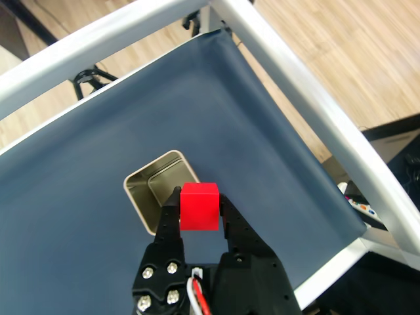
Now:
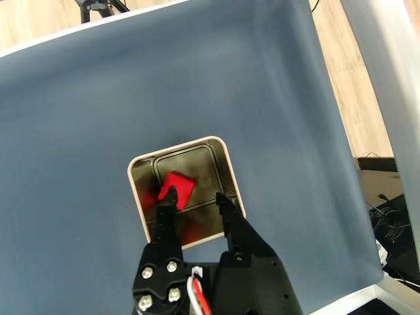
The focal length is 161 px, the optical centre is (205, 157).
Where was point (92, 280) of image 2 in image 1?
[124, 280]
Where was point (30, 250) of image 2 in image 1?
[74, 265]
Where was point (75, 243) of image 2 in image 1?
[107, 253]
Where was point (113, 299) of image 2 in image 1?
hidden
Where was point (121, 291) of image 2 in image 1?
hidden
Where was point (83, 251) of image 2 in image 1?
[113, 258]
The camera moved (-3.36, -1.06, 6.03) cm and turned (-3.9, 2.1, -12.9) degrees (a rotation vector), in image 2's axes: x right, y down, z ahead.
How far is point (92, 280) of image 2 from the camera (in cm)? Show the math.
Same point in image 1: (124, 280)
Lens distortion: small
Without the rotation = (124, 280) rotated by (3.9, -2.1, 12.9) degrees = (96, 245)
Parallax in y = 245 - 280 = -35 px
Pixels from centre = 245 - 157 = 88 px
Depth = (focal length × move down - pixels from centre × move ahead) / parallax = (161 × (-1.06) - 88 × 6.03) / (-35) = (-170.66 - 530.64) / (-35) = -701.3 / (-35) = 20.0 cm
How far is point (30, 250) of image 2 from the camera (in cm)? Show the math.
Same point in image 1: (74, 265)
Lens distortion: small
Without the rotation = (74, 265) rotated by (3.9, -2.1, 12.9) degrees = (49, 221)
Parallax in y = 221 - 250 = -29 px
Pixels from centre = 221 - 157 = 64 px
Depth = (focal length × move down - pixels from centre × move ahead) / parallax = (161 × (-1.06) - 64 × 6.03) / (-29) = (-170.66 - 385.92) / (-29) = -556.58 / (-29) = 19.2 cm
